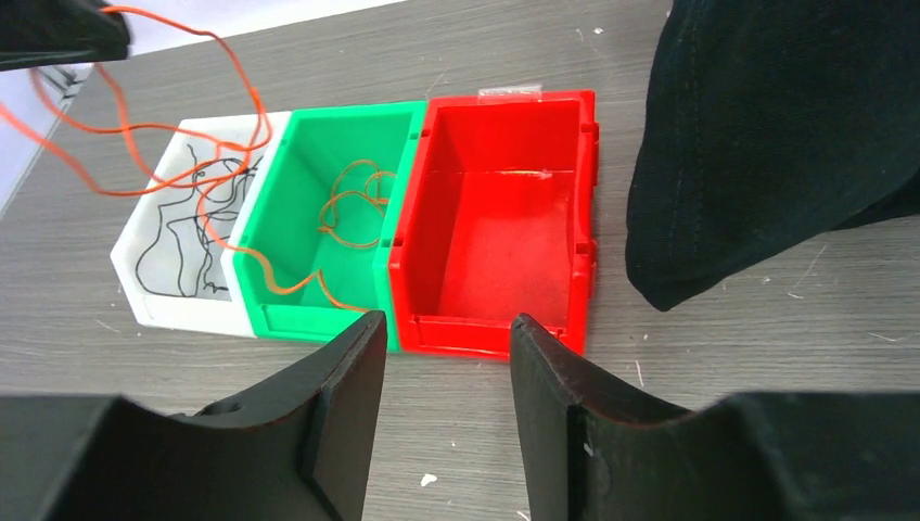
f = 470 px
Prompt: Which horizontal direction must the white bin seen at (174, 270) itself travel to be centred in the picture?
Response: right

Prompt: So in this shot, is the red rectangular plastic bin seen at (493, 254) right or left of the black cloth seen at (777, 162)?
Response: left

Prompt: Versus the red rectangular plastic bin seen at (493, 254), is the black cloth seen at (777, 162) closer or farther in camera depth?
Response: closer

Prompt: Judging by the image, which way, down or up, should the red rectangular plastic bin seen at (493, 254) go to reach the black cloth seen at (777, 162)?
Response: up

